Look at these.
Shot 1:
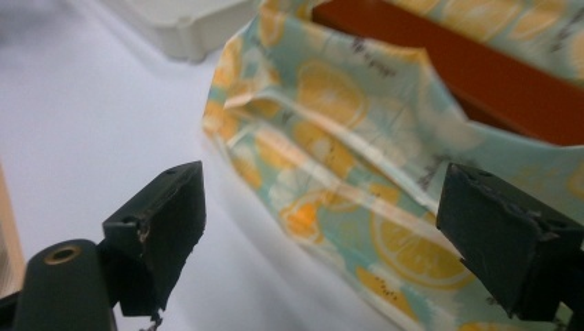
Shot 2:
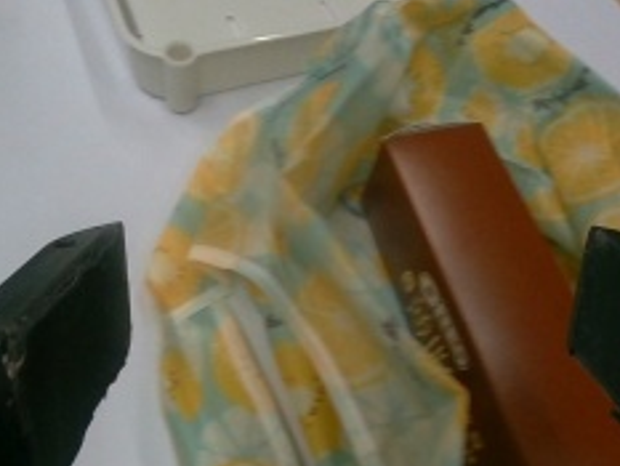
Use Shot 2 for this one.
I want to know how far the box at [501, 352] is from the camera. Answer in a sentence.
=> From where the picture was taken, the box at [501, 352] is about 207 mm away.
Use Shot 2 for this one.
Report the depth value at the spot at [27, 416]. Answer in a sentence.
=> Measured from the camera, the spot at [27, 416] is 67 mm away.
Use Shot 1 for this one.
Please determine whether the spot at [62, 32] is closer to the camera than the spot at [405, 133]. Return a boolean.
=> false
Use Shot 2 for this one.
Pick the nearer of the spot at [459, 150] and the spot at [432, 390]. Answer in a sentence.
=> Depth-wise, of the spot at [459, 150] and the spot at [432, 390], the nearer is the spot at [432, 390].
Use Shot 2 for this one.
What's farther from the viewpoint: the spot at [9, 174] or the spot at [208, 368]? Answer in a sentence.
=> Between the spot at [9, 174] and the spot at [208, 368], the object deeper in the scene is the spot at [9, 174].
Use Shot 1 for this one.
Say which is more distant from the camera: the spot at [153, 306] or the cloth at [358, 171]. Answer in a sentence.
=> Of the spot at [153, 306] and the cloth at [358, 171], the more remote from the camera is the cloth at [358, 171].
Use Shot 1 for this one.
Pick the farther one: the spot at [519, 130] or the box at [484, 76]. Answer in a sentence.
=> Between the spot at [519, 130] and the box at [484, 76], the object deeper in the scene is the box at [484, 76].
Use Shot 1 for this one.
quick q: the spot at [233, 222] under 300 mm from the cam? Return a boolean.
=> true
